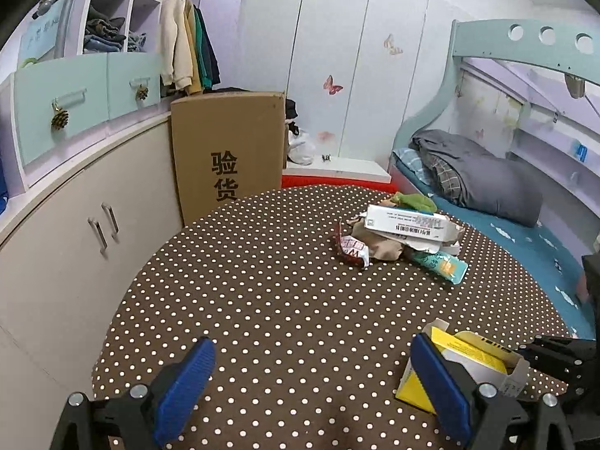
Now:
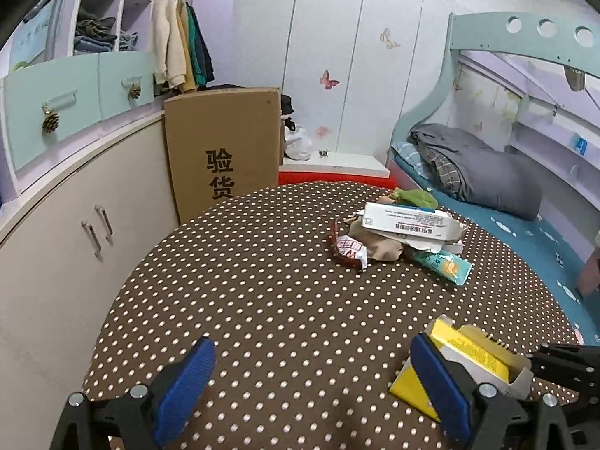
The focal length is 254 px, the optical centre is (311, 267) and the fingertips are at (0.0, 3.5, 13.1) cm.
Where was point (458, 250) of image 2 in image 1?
[456, 252]
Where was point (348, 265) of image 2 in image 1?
[350, 263]
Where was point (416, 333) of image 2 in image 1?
[415, 328]
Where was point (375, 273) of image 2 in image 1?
[376, 271]
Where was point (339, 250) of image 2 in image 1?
[342, 249]
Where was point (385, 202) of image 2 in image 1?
[387, 205]
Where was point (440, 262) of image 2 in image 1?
[438, 262]
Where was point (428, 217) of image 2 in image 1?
[426, 219]
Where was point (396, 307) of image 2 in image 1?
[395, 303]
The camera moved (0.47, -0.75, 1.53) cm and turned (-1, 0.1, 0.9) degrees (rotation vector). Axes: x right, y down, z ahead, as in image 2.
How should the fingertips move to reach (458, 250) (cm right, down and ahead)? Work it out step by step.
In image 1: (456, 252)
Lens distortion: too large to triangulate
Depth by eye ≈ 28.4 cm
Right of the camera ≈ 18.8 cm
Down from the camera ≈ -2.1 cm
From the fingertips = (right, down, depth) − fingertips = (18.8, -2.1, 28.4) − (0.0, 3.5, 13.1) = (18.8, -5.6, 15.3) cm
Would closing now pinch that exact spot? no
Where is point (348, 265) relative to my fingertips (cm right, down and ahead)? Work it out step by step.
In image 1: (350, 263)
Lens distortion: small
Without the rotation = (350, 263) rotated by (1, -0.1, -0.9) degrees = (349, 258)
Shift in y = 258 − 265 = -7 px, too small to triangulate
Depth by eye ≈ 26.3 cm
Right of the camera = (x − centre x) × depth ÷ focal length = (348 − 311) × 26.3 ÷ 254 = 3.8 cm
Down from the camera = (y − centre y) × depth ÷ focal length = (265 − 267) × 26.3 ÷ 254 = -0.2 cm
From the fingertips = (right, down, depth) − fingertips = (3.8, -0.2, 26.3) − (0.0, 3.5, 13.1) = (3.8, -3.7, 13.2) cm
Would closing now pinch that exact spot? no
